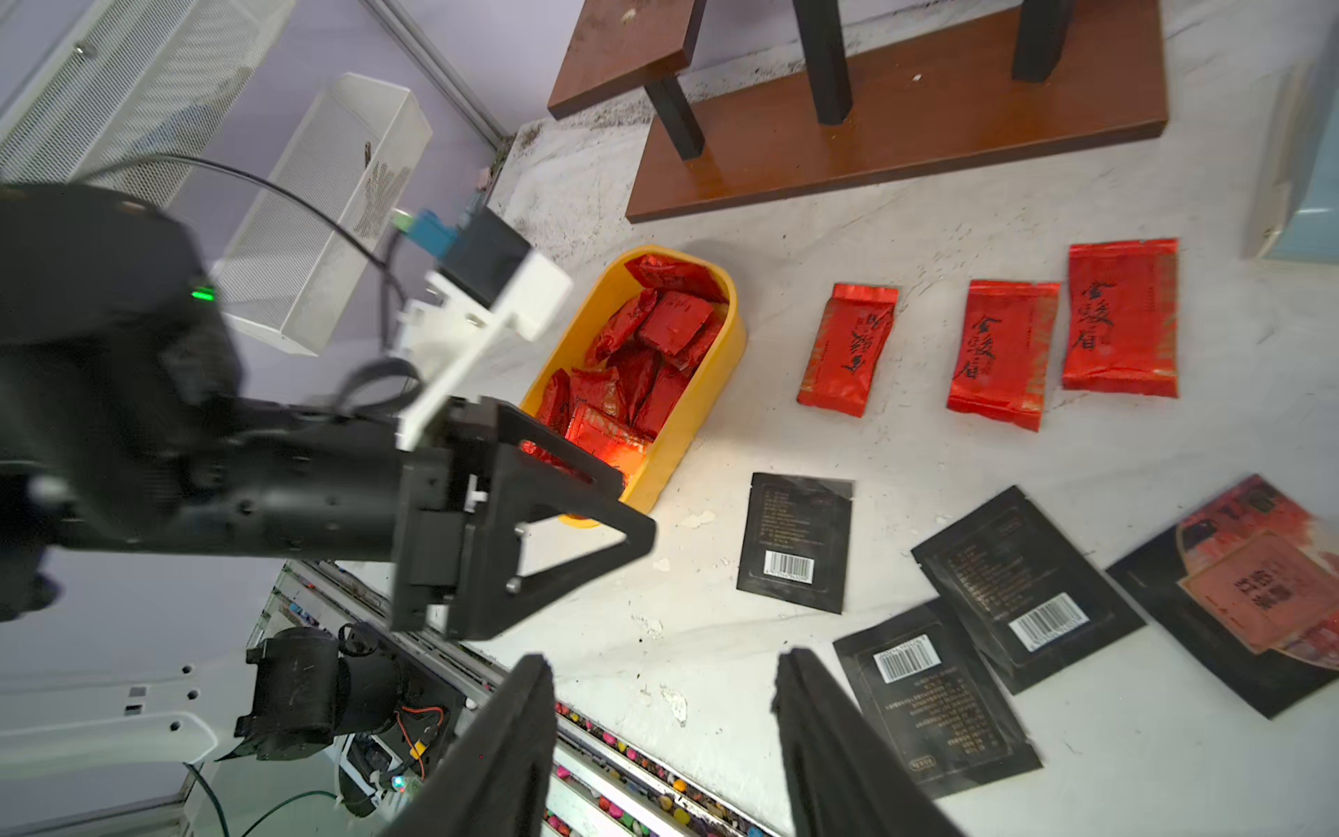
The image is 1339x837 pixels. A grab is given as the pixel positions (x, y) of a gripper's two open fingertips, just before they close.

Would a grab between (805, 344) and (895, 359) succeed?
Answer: Yes

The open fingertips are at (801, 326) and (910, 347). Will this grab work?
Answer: Yes

